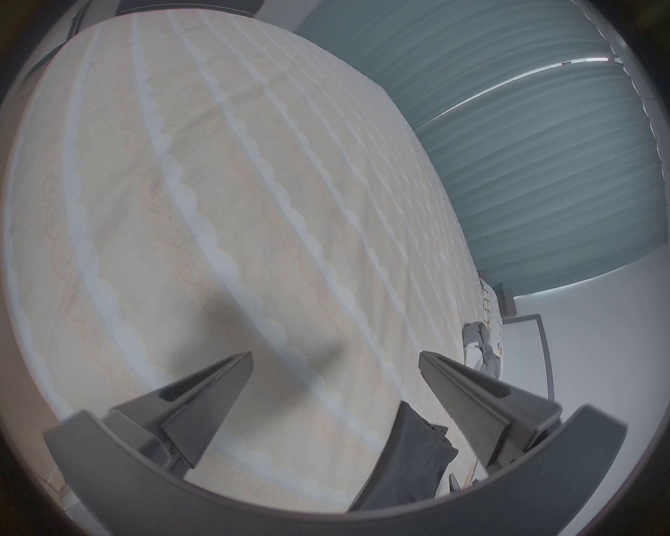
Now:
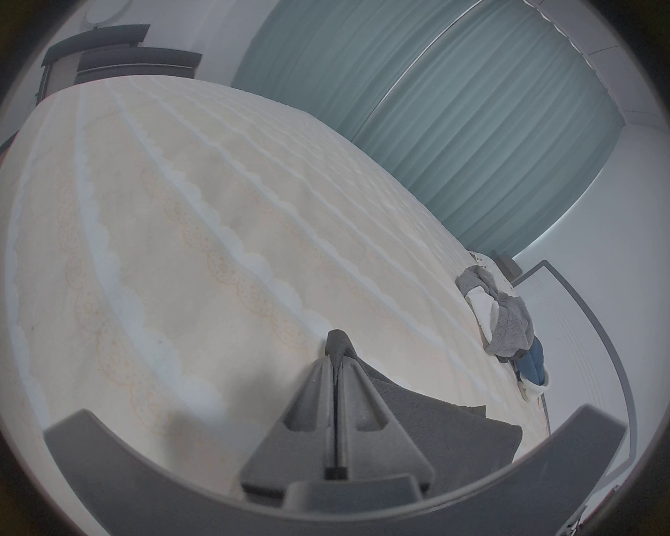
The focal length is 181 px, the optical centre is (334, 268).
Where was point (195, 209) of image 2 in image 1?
[364, 334]
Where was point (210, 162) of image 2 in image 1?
[359, 261]
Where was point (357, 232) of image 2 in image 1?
[426, 312]
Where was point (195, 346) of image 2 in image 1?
[372, 418]
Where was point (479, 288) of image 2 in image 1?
[476, 343]
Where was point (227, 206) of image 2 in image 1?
[377, 324]
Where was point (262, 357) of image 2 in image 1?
[388, 414]
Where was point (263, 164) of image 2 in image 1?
[386, 245]
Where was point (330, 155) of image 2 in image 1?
[414, 189]
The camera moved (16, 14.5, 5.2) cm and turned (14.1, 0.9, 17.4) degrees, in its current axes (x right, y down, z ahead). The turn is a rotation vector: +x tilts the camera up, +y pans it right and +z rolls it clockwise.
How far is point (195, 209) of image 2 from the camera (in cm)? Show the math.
Same point in image 1: (364, 334)
Lens distortion: too large to triangulate
Depth ≈ 11.2 cm
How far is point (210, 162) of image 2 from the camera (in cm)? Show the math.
Same point in image 1: (359, 261)
Lens distortion: too large to triangulate
Depth ≈ 15.1 cm
